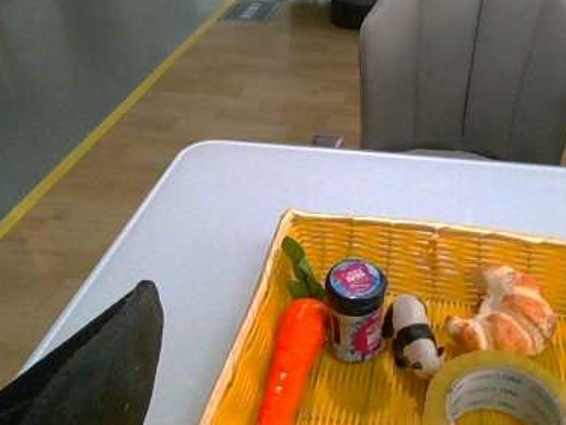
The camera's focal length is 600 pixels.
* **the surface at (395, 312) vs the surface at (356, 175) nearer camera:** The surface at (395, 312)
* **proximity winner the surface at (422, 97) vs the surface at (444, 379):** The surface at (444, 379)
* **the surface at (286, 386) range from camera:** 18.4in
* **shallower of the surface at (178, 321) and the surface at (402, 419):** The surface at (402, 419)
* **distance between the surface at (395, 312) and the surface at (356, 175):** 12.4in
